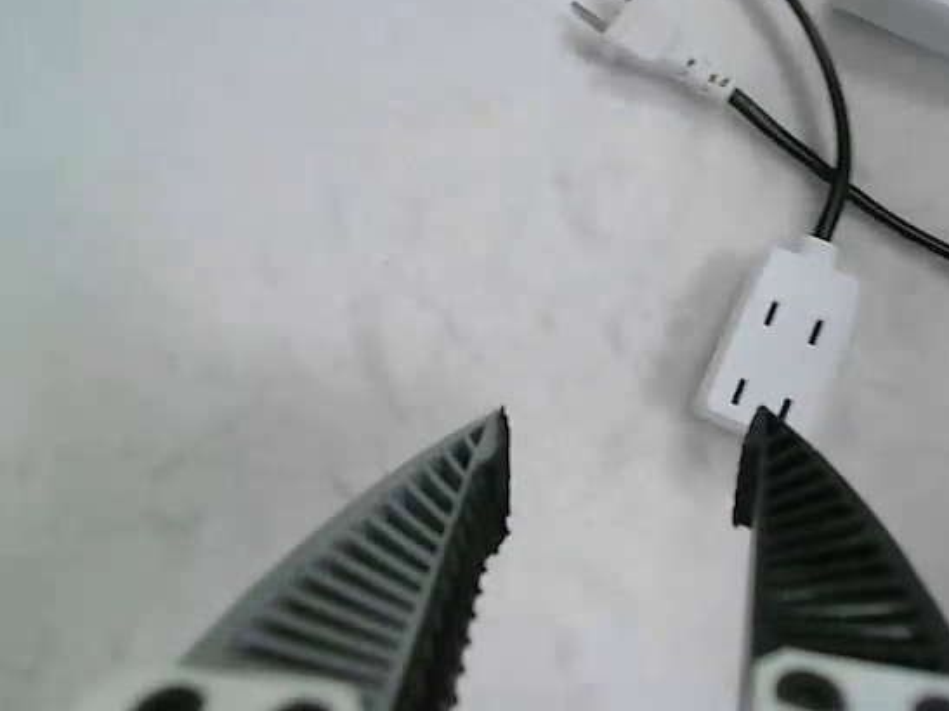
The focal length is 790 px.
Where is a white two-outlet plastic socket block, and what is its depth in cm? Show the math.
Pixel: (781, 333)
Endpoints: (729, 320), (840, 359)
Size in pixels = sqrt((840 - 729)^2 + (359 - 320)^2) = 118 px
True size: about 2.7 cm
Distance = focal length * true size / size in pixels = 790 * 2.7 / 118 = 18.1 cm
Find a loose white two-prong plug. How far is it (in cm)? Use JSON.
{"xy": [647, 30], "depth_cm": 20.2}
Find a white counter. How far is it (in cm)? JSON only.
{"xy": [261, 193], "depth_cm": 21.3}
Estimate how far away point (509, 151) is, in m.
0.21
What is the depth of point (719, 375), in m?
0.19
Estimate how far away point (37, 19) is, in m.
0.22
